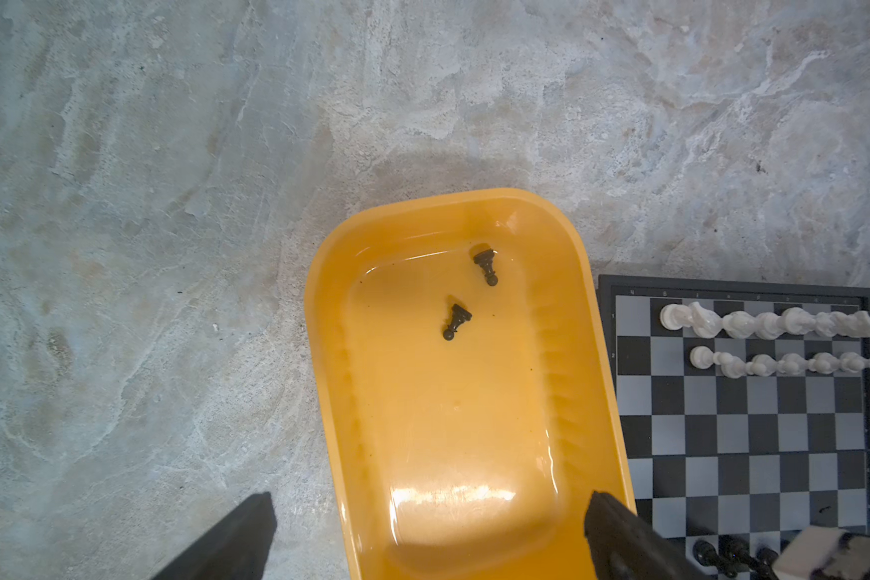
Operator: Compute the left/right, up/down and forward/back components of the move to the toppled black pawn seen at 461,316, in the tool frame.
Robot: right by 0.026 metres, down by 0.021 metres, forward by 0.157 metres
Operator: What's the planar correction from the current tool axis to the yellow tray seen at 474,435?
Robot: right by 0.036 metres, down by 0.097 metres
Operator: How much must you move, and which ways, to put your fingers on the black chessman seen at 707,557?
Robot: right by 0.208 metres, down by 0.170 metres, forward by 0.082 metres
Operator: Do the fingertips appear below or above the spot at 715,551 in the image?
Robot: above
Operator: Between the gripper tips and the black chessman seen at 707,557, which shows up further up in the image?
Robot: the gripper tips
